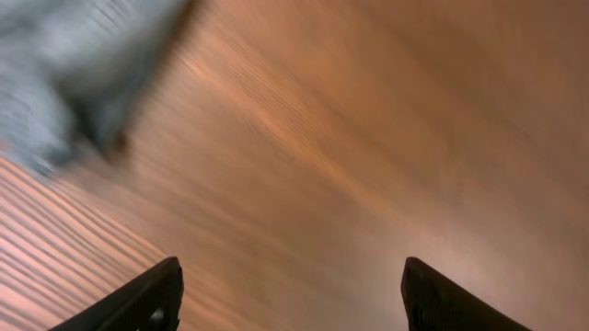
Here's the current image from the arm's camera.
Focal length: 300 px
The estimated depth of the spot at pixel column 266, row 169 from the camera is 24.5 centimeters.
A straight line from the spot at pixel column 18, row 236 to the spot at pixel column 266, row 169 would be 17.9 centimeters long.
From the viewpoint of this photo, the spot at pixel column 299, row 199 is 25.3 centimeters away.
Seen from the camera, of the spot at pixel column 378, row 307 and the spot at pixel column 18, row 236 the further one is the spot at pixel column 378, row 307.
